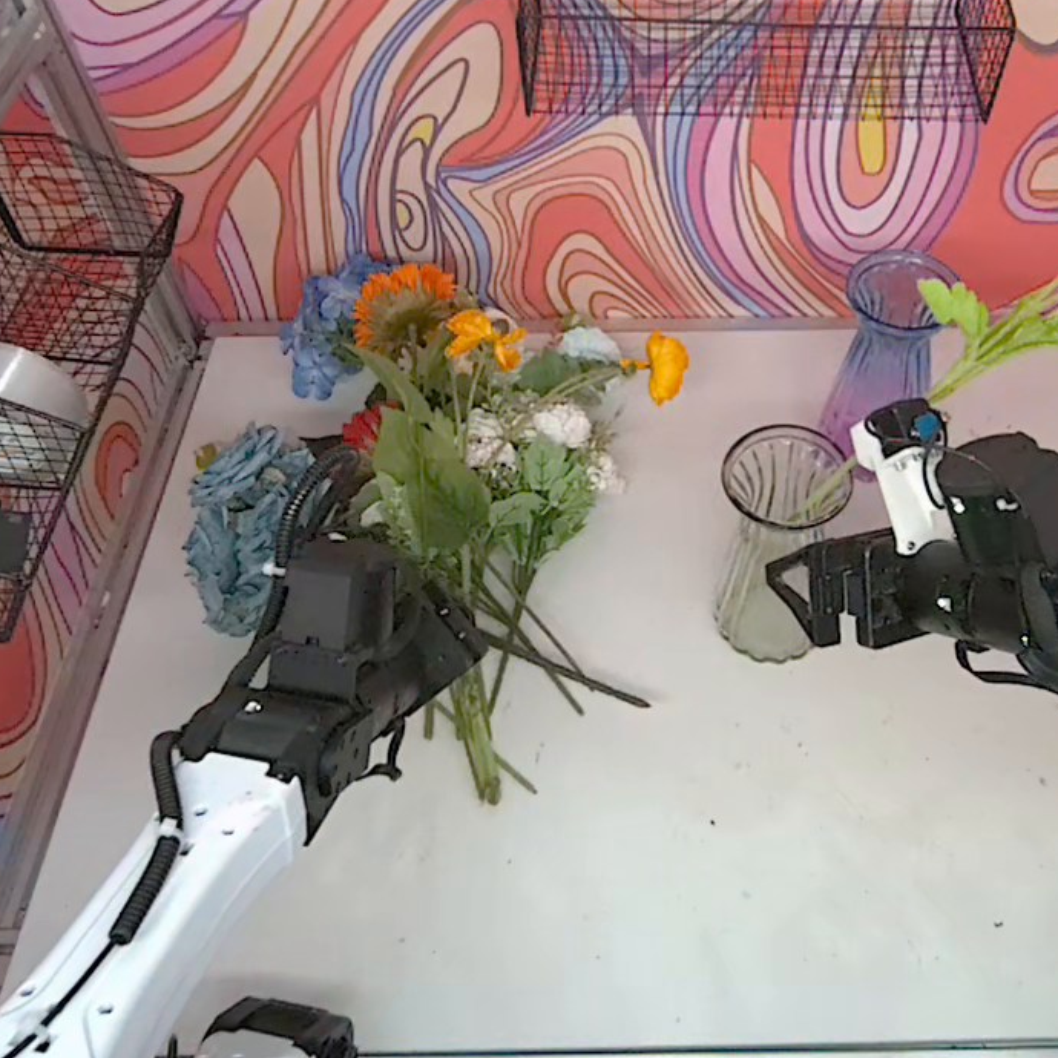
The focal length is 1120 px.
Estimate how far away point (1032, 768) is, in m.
0.912
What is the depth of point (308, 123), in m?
1.091
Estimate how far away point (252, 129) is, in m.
1.089
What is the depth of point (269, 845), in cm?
54.4
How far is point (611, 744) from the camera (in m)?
0.918
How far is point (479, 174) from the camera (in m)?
1.138
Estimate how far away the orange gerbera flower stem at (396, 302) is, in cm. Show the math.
Real span ≈ 10.2 cm
Opposite edges: (356, 342), (435, 263)
Span in pixels = √((435 - 356)² + (342 - 263)²) = 112 px
Depth = focal length × real span / span in pixels = 1120 × 10.2 / 112 = 102.0 cm
